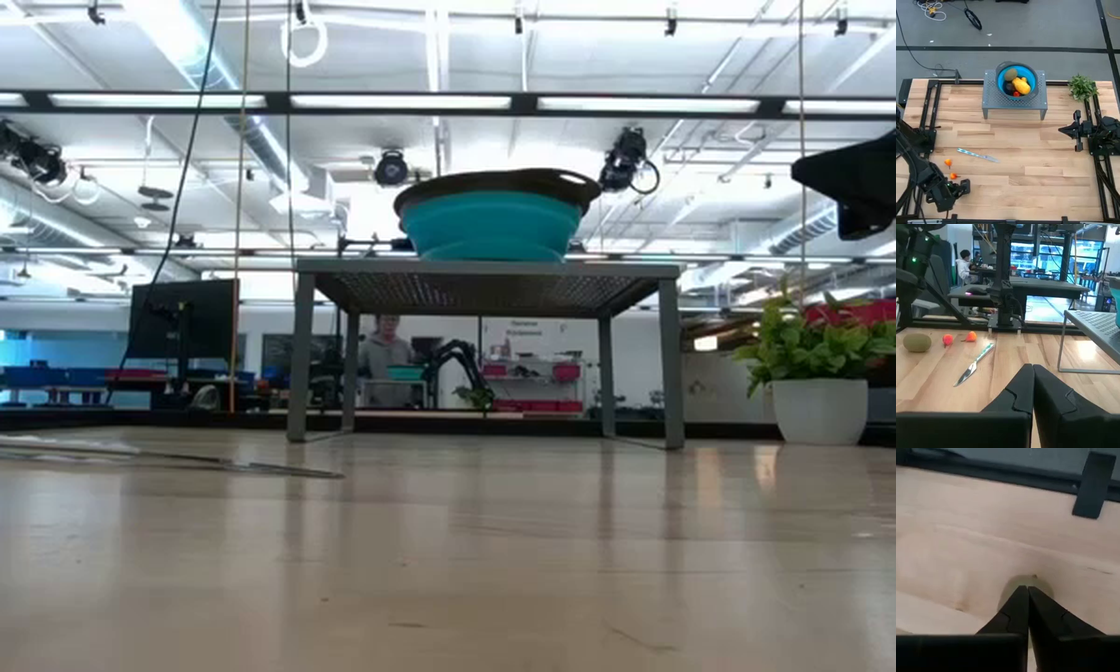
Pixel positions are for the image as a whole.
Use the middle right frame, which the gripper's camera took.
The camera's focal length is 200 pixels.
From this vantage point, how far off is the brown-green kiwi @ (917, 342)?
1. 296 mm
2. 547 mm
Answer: 2. 547 mm
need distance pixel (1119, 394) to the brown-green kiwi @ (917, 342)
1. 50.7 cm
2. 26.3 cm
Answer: 1. 50.7 cm
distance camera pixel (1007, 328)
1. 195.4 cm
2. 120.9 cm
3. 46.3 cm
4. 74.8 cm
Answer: 4. 74.8 cm
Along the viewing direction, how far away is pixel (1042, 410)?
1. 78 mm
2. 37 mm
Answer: 1. 78 mm
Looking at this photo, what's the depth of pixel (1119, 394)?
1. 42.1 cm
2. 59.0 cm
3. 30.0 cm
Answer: 1. 42.1 cm
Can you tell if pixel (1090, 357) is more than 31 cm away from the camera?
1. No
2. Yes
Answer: 2. Yes
